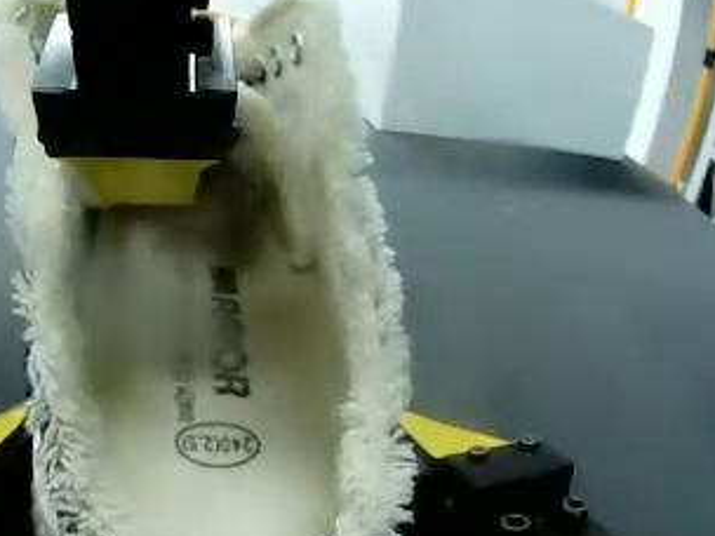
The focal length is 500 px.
When you look at this photo, can you tell me which of the two, the point at x=196, y=231 or the point at x=156, y=384, is positioned farther away from the camera that took it? -> The point at x=196, y=231 is the more distant one.
If I drew a straight line from the point at x=579, y=349 to the point at x=219, y=527, how long would it be? -> Somewhere around 16.0 centimetres.
please estimate depth for the point at x=219, y=527 -> 8.1 centimetres or so.
Roughly how far is the point at x=156, y=384 from the point at x=196, y=231 in the actual scene? -> Somewhere around 4.7 centimetres.
